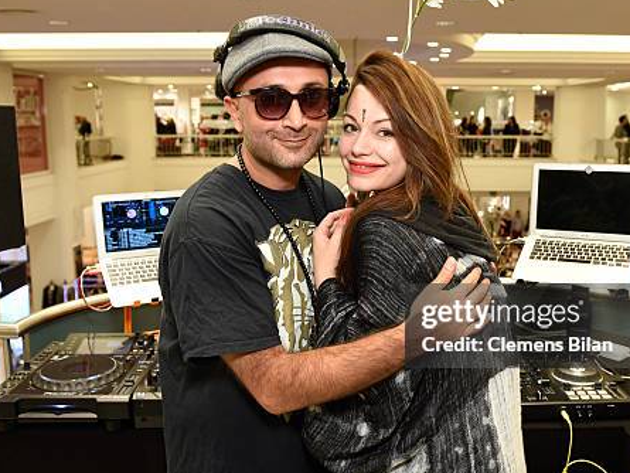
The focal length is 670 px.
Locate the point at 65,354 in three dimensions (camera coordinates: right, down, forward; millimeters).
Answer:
(-871, 413, 2355)

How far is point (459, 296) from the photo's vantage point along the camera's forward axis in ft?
3.92

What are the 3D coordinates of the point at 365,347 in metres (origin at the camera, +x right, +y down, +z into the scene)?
(0.09, 0.19, 1.16)

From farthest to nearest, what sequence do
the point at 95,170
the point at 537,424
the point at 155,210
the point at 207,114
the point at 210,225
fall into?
the point at 207,114
the point at 95,170
the point at 155,210
the point at 537,424
the point at 210,225

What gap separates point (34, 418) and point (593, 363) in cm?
180

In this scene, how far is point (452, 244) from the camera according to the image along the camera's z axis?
123 cm

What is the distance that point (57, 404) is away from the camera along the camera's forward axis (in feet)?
6.70

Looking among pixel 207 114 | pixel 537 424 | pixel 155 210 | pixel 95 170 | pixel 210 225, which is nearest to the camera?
pixel 210 225

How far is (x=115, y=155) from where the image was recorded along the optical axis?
1487 centimetres

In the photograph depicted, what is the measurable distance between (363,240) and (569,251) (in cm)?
195

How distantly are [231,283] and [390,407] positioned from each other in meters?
0.38

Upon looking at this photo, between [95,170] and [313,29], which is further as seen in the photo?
[95,170]

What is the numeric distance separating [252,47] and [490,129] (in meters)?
14.8

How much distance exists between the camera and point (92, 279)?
10.1 feet

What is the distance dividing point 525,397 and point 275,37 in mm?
1328

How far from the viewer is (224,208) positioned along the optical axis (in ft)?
4.16

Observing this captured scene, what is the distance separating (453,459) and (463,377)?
154 millimetres

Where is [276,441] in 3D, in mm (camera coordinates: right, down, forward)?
(-77, 411, 1348)

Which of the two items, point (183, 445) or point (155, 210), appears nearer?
point (183, 445)

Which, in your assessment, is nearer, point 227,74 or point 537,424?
point 227,74

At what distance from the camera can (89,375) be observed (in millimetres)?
2136

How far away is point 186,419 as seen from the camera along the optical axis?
4.41ft

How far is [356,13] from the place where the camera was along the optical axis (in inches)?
206
